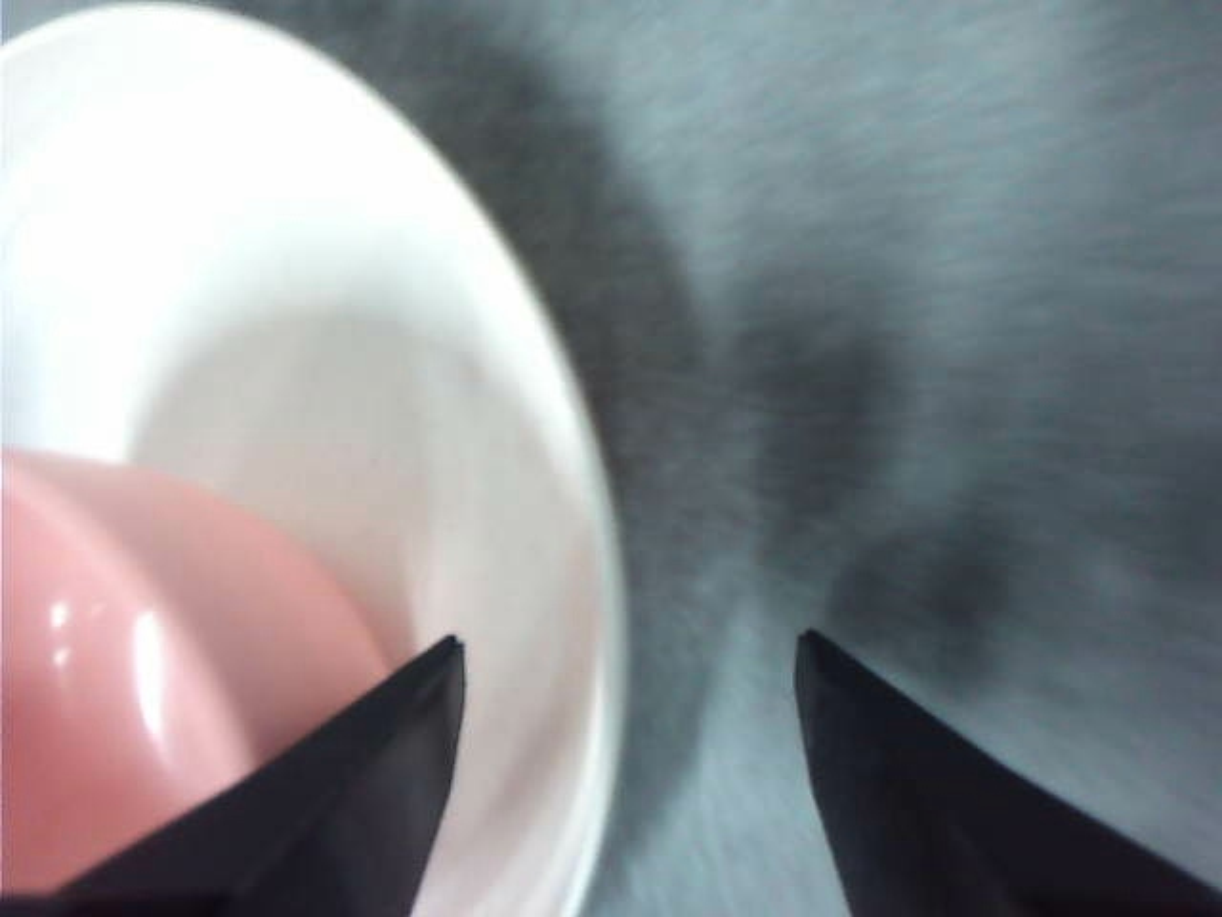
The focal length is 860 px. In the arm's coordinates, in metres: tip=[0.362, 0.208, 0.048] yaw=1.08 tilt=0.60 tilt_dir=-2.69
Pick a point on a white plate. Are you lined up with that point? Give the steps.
White plate: at (264, 304)
Going straight down, the gripper lands at: (677, 640)
Gap right in the image ≈ -0.081 m
Gap up in the image ≈ 0.056 m
Image right, in the arm's axes = (cos(yaw), sin(yaw)) = (cos(1.08), sin(1.08)) = (0.471, 0.882)
Image up, in the arm's axes = (-sin(yaw), cos(yaw)) = (-0.882, 0.471)
Move = gap right × image right + gap up × image up = -0.081 × (0.471, 0.882) + 0.056 × (-0.882, 0.471) = (-0.088, -0.045) m
Goal = tip + move = (0.362, 0.208) + (-0.088, -0.045) = (0.274, 0.163) m
Length of the move = √((-0.088)² + (-0.045)²) = 0.099 m
Lined up (within 0.02 m)? 0.099 ≥ 0.02, so no
